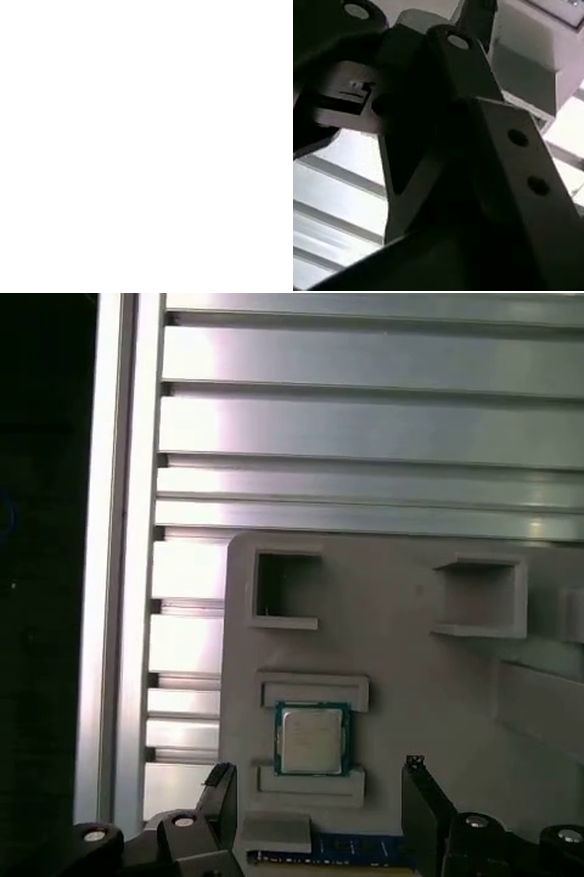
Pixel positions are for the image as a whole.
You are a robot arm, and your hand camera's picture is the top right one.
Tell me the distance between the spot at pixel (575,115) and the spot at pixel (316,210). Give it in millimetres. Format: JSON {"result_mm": 172}
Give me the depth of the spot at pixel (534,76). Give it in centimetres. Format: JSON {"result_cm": 24.4}
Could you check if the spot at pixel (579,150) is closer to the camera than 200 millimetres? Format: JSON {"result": false}
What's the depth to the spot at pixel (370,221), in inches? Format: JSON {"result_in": 13.8}
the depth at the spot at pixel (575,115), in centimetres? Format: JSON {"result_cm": 28.0}
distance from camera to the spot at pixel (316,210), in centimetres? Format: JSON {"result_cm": 35.3}
